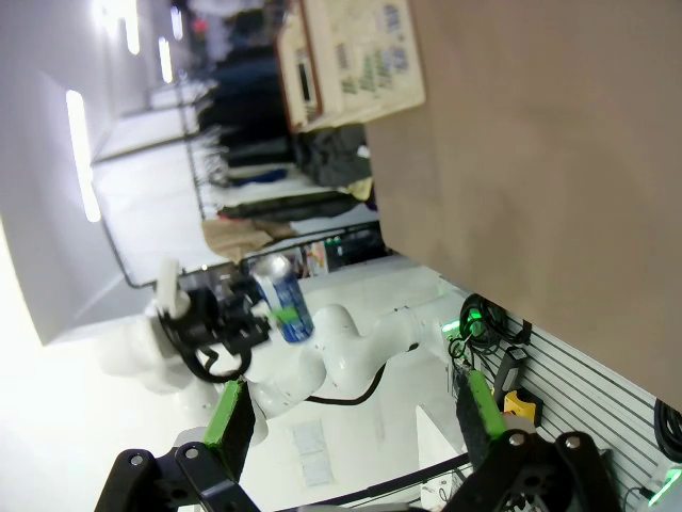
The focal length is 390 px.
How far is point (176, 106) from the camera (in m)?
1.75
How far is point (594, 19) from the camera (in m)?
0.27
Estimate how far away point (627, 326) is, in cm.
33.4
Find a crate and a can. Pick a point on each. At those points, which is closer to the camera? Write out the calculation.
Crate: pixel (348, 58), depth ≈ 60.1 cm
Can: pixel (275, 277), depth ≈ 49.4 cm
Compare the depths: 49.4 < 60.1
Closer to the camera: can
